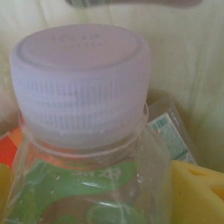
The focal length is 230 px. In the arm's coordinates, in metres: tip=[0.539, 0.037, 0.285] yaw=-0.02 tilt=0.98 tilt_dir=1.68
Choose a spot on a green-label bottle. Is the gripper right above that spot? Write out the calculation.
Green-label bottle: at (81, 82)
Going straight down, the gripper lands at: (85, 174)
Offset right in the picture ≈ 0.007 m
Offset up in the picture ≈ 0.019 m
Picture right, in the arm's axes = (cos(yaw), sin(yaw)) = (cos(-0.02), sin(-0.02)) = (1.000, -0.020)
Picture up, in the arm's axes = (-sin(yaw), cos(yaw)) = (0.020, 1.000)
Move = offset right × picture right + offset up × picture up = 0.007 × (1.000, -0.020) + 0.019 × (0.020, 1.000) = (0.007, 0.019) m
New position = tip + move = (0.539, 0.037) + (0.007, 0.019) = (0.546, 0.056) m
Length of the move = √(0.007² + 0.019²) = 0.02025 m
Lined up (within 0.02 m)? 0.02025 ≥ 0.02, so no
